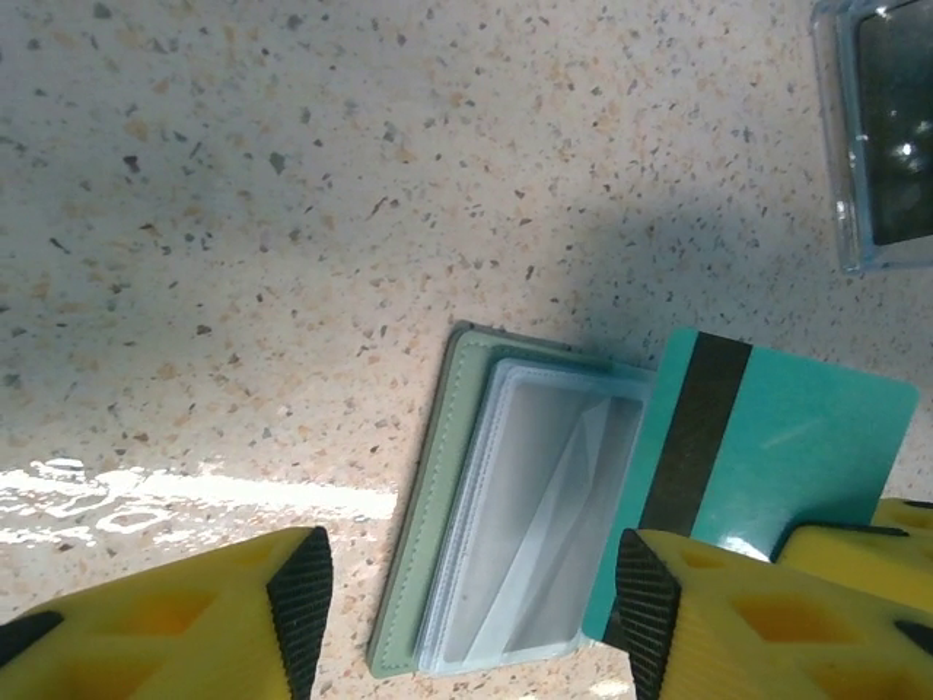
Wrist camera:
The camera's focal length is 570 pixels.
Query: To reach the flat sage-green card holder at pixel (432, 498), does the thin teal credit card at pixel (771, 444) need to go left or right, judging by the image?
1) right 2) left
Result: 2) left
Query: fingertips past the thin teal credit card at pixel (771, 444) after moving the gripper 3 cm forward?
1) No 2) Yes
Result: 1) No
